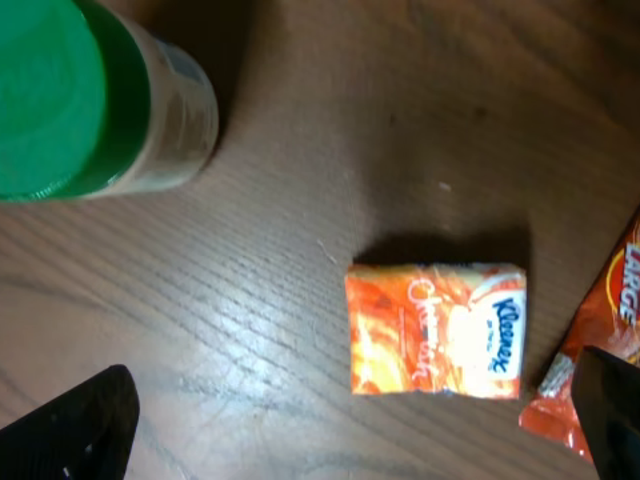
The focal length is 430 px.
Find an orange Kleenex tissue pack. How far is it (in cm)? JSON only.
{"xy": [438, 314], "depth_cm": 17.1}
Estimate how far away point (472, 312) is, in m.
0.167
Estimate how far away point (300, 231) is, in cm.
20.1
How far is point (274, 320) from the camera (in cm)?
21.0
